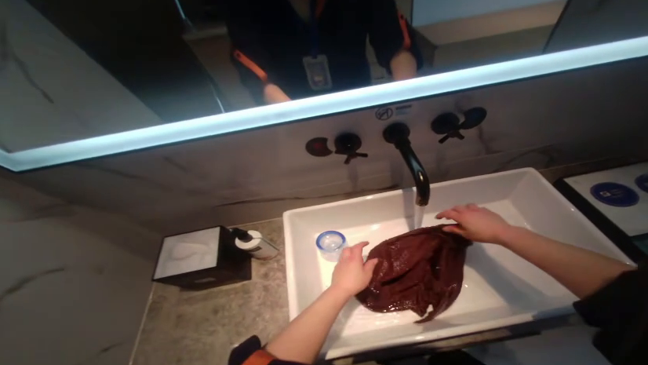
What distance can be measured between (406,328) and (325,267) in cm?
26.2

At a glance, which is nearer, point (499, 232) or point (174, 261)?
point (499, 232)

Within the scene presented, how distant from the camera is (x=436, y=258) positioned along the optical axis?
1.562 ft

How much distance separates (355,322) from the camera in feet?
1.463

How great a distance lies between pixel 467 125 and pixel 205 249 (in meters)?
0.682

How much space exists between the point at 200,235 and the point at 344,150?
43.4cm

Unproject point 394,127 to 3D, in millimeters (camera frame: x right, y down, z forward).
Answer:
(145, -145, 526)

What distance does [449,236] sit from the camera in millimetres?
473

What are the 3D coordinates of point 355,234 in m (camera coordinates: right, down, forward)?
(0.079, 0.173, 0.617)

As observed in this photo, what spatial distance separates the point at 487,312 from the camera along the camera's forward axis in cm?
40.5

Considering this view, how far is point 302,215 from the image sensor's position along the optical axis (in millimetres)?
574

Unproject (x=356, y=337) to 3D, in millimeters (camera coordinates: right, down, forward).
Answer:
(57, 390, 414)

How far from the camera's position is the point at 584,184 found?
56.1 centimetres

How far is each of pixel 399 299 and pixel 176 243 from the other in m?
0.542

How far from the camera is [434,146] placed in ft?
1.879

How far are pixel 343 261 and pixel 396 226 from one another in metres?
0.247

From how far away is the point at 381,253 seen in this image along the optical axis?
1.543ft

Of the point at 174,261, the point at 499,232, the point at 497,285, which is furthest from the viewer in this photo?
the point at 174,261

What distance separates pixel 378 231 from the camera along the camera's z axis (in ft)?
2.038

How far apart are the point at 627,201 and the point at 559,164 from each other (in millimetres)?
238

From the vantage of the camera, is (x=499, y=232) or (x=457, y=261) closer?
(x=499, y=232)

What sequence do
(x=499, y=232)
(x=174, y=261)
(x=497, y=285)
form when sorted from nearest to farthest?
(x=499, y=232), (x=497, y=285), (x=174, y=261)
